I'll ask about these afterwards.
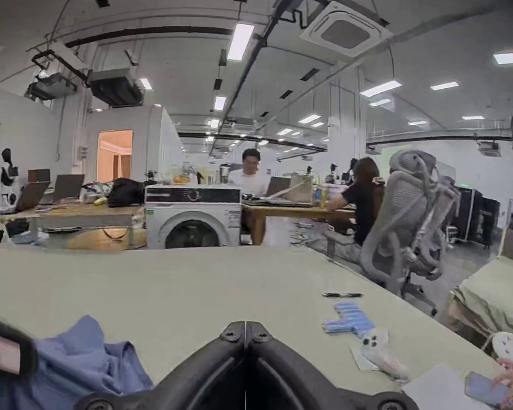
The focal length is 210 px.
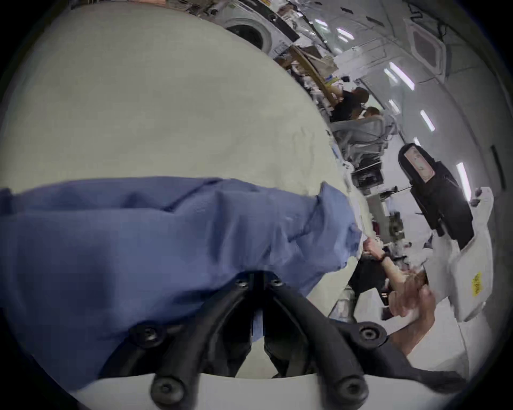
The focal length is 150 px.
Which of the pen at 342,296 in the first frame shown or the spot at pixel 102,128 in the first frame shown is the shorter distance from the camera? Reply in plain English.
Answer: The pen at 342,296 in the first frame shown is closest.
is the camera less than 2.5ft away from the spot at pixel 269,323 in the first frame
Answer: yep
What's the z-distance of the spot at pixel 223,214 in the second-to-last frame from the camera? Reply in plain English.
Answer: 4.1ft.
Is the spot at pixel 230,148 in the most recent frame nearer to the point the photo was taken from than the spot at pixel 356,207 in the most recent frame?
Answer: yep
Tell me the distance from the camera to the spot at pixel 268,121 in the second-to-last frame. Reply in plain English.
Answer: Around 29.9ft.
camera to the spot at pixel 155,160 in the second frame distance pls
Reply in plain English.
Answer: Roughly 0.3ft.
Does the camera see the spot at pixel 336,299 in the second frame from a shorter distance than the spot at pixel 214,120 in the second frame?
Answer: nope
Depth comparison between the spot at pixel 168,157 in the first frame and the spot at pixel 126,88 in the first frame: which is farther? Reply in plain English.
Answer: I think the spot at pixel 168,157 in the first frame.
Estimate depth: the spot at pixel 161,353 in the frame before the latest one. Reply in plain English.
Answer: 1.0ft from the camera.
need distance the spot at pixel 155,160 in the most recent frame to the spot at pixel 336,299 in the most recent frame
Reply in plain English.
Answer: About 1.2ft apart.
